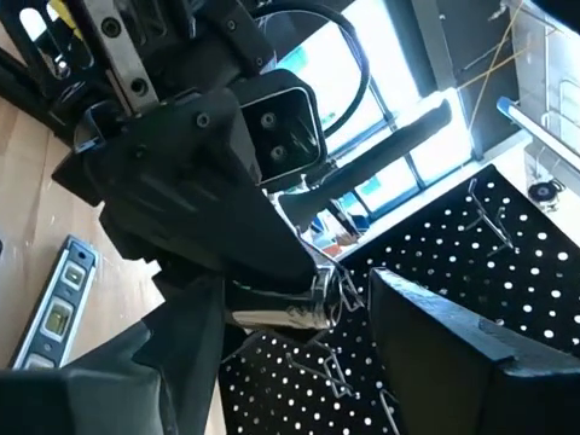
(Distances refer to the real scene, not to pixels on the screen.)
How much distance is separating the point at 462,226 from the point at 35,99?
0.545 meters

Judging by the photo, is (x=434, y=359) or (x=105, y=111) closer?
(x=434, y=359)

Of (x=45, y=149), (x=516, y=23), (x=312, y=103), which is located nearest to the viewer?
(x=312, y=103)

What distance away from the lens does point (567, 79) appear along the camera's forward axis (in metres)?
3.581

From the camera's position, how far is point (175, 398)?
64mm

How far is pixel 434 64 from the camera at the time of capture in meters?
3.853

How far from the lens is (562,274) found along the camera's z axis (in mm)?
346

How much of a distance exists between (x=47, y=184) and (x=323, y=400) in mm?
406

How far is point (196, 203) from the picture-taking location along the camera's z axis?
0.372ft

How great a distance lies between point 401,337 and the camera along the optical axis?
86mm

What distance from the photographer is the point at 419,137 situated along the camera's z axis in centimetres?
204.4

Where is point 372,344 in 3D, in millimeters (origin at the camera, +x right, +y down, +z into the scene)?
(85, 132, 412)

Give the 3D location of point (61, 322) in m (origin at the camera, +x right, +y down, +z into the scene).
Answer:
(-0.213, 0.097, 0.347)

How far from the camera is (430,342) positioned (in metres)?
0.075

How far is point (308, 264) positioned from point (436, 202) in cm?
37.3

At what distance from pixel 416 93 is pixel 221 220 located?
429.2 centimetres

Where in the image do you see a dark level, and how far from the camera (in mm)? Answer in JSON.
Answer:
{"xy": [56, 307], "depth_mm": 351}

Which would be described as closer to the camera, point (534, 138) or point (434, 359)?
point (434, 359)
